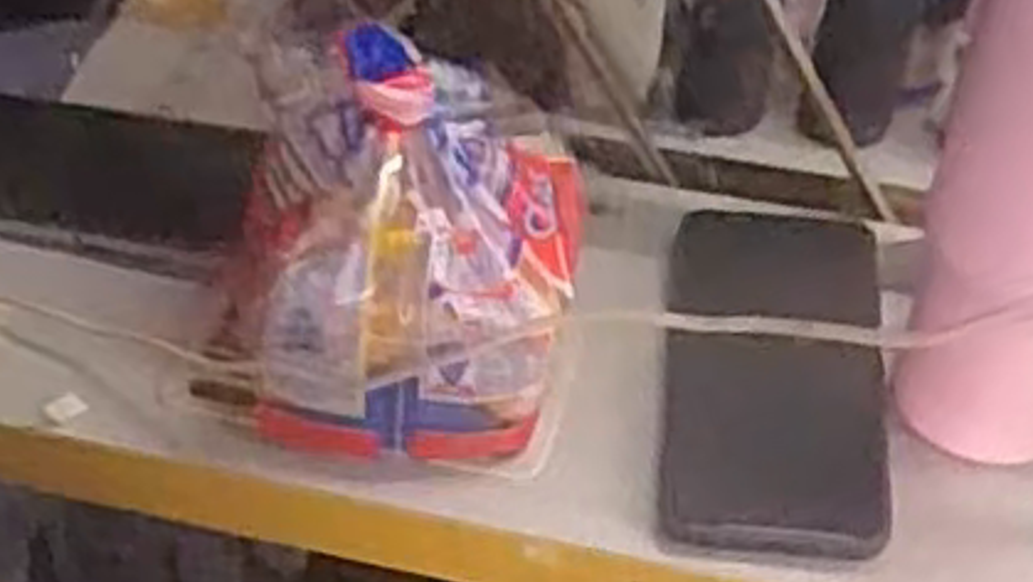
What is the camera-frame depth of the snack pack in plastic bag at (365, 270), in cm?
57.0
